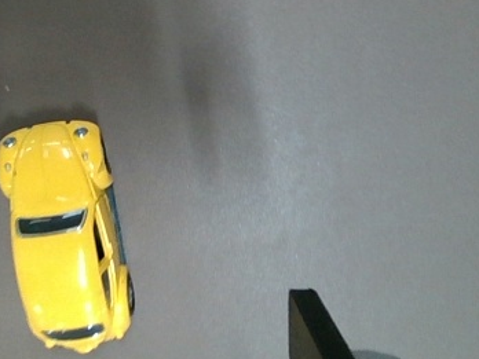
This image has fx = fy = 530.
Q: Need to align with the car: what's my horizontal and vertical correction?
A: left by 2.8 cm and up by 0.6 cm
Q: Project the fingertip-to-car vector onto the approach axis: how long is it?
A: 3.9 cm
